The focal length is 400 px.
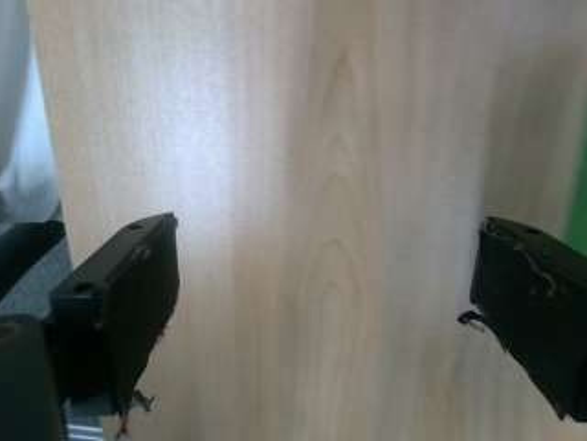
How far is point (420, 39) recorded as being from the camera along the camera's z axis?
15.3cm

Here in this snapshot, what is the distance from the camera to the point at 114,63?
0.529 ft

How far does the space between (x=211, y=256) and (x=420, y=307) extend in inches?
3.97

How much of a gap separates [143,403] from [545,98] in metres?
0.24

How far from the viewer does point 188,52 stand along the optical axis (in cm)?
15.8

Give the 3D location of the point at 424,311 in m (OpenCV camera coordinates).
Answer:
(0.062, 0.043, 0.189)

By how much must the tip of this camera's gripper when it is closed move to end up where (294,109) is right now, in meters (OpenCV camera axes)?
(-0.006, -0.052, 0.050)

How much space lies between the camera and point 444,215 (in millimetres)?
174

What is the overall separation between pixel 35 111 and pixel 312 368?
199mm

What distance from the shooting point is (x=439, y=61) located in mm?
155

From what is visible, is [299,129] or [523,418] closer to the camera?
[299,129]

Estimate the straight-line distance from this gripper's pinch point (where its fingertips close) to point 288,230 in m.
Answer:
0.07

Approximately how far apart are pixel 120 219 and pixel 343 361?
12.8 centimetres

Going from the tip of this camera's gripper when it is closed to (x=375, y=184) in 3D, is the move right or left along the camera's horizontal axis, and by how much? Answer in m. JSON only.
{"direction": "right", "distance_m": 0.028}

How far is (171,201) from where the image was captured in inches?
7.02

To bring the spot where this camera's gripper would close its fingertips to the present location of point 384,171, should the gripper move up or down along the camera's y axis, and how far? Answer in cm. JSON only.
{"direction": "up", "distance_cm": 2.7}

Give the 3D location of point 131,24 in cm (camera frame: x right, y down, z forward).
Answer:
(-6.5, -7.8, 15.6)

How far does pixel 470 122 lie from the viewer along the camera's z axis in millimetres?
161

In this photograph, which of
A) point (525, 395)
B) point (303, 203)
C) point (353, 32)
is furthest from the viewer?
point (525, 395)

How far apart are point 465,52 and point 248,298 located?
5.49 inches

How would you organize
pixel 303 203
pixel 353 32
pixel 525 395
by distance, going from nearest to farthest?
pixel 353 32, pixel 303 203, pixel 525 395

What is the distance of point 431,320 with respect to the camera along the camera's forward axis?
0.19 m

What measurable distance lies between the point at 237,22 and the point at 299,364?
0.523 ft

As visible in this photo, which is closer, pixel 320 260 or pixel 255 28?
pixel 255 28

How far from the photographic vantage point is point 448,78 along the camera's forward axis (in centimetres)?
15.6

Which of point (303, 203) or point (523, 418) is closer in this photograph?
point (303, 203)

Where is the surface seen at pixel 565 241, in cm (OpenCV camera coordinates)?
(11.7, 0.9, 17.3)
